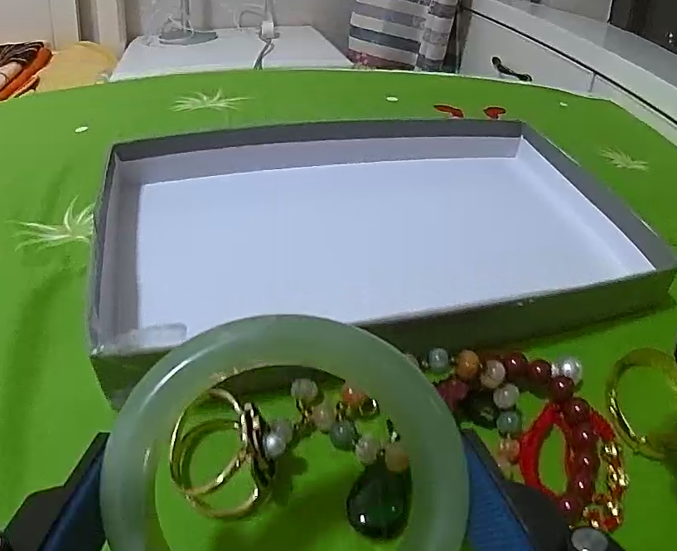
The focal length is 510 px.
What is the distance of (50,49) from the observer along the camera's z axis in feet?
3.553

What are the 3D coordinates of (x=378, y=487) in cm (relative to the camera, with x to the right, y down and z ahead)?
(1.4, 6.8, 15.6)

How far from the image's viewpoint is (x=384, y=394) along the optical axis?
10.1 cm

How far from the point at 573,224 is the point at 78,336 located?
0.965ft

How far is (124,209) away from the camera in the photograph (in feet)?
0.873

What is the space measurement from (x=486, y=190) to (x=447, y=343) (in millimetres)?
160

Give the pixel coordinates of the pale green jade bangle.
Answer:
[286, 494]

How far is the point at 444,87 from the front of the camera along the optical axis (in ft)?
1.639

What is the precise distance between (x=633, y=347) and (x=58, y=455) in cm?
26.4

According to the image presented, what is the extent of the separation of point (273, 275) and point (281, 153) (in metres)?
0.107

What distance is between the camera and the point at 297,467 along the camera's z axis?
0.551ft

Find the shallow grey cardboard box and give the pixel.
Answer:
(124, 195)

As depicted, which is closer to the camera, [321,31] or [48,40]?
[48,40]

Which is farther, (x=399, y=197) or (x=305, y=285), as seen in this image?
(x=399, y=197)

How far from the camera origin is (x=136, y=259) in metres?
0.241

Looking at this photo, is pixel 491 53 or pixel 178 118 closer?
pixel 178 118

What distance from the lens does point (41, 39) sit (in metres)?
1.128

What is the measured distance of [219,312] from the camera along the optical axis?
0.720ft

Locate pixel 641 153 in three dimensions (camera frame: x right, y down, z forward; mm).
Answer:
(311, -126, 446)
